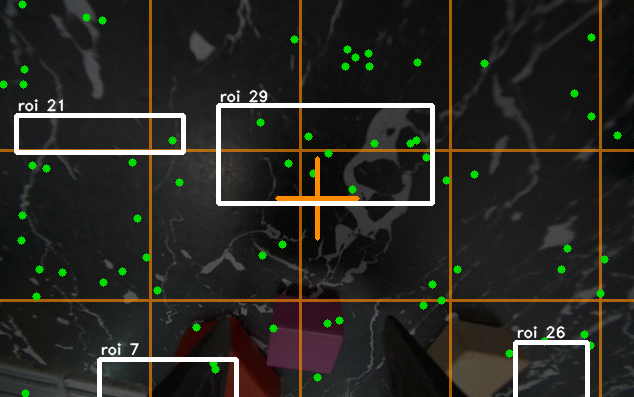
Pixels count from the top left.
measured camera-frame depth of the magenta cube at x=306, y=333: 9.1 cm.
